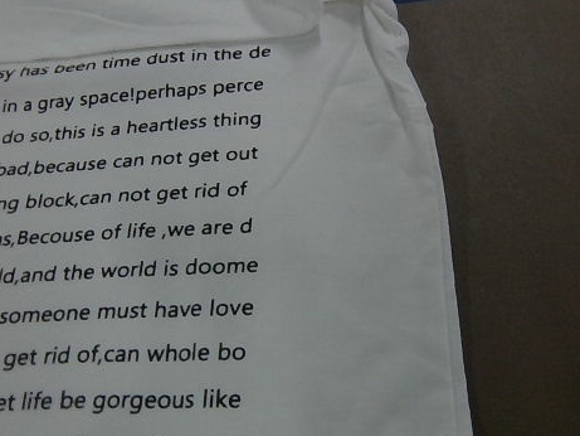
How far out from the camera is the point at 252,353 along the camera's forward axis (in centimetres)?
29.1

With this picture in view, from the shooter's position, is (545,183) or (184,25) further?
(184,25)

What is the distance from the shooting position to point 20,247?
0.34 metres

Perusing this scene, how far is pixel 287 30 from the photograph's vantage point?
1.190 ft

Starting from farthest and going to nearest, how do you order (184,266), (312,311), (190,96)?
(190,96) → (184,266) → (312,311)

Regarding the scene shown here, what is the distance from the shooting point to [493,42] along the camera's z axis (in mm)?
335

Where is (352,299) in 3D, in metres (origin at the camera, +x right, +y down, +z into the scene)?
(0.032, 0.041, 0.291)

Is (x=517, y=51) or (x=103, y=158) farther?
(x=103, y=158)

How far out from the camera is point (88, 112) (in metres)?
0.37

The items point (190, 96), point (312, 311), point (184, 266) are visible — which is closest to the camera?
point (312, 311)

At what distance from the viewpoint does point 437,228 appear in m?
0.30

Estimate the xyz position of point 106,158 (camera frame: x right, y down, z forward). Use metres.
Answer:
(-0.108, -0.035, 0.353)

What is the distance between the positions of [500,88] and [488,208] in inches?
2.94

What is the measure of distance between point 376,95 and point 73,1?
221 mm

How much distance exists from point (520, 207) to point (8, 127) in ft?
1.01

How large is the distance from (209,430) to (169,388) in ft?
0.10

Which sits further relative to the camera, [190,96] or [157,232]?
[190,96]

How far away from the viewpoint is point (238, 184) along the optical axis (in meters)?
0.33

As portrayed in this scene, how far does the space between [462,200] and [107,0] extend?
270 mm

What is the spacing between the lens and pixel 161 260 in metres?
0.32

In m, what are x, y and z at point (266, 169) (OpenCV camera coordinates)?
(-0.013, -0.027, 0.330)

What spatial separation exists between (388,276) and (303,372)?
63 millimetres

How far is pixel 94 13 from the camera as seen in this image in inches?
15.57
